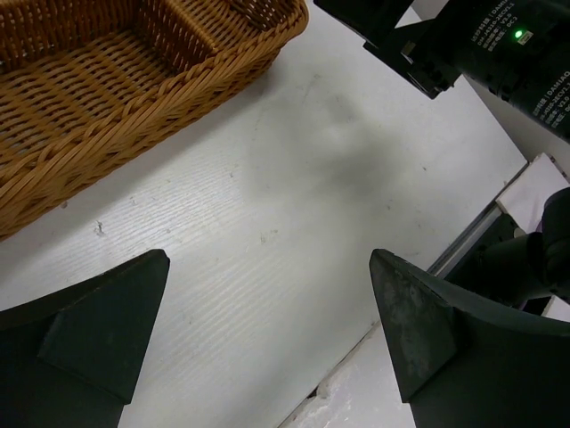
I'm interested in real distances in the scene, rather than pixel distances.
Find the distance between pixel [532, 88] and pixel [549, 187]. A rough figure will do. Tell me briefly.
Answer:
roughly 386 mm
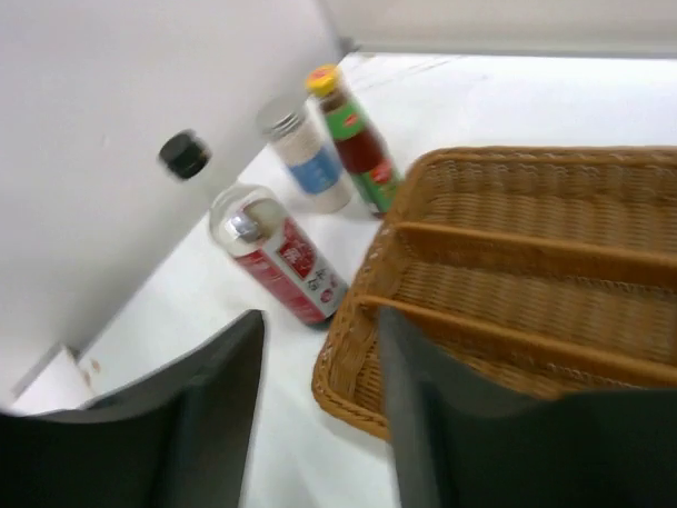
Find the distance between pixel [605, 141] and pixel [487, 274]. A rough figure will do. Tell me briefly.
Answer:
roughly 198 mm
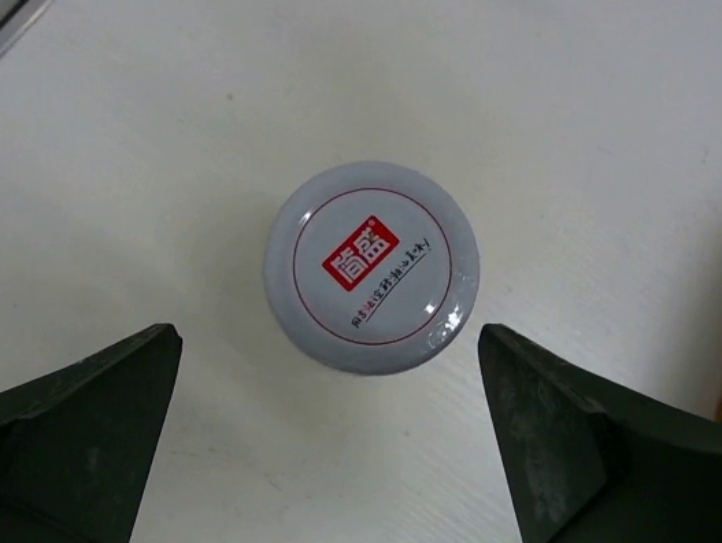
Find the distance between pixel [56, 501] and pixel [185, 162]. A rough figure will do. Tell me briefly.
Answer:
roughly 190 mm
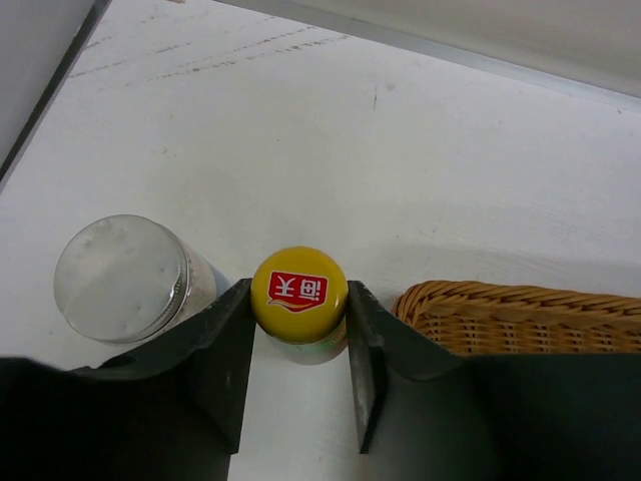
Find the distance between pixel [286, 190] and pixel [622, 205]. A rough figure will do. Tell me briefly.
Answer:
roughly 294 mm
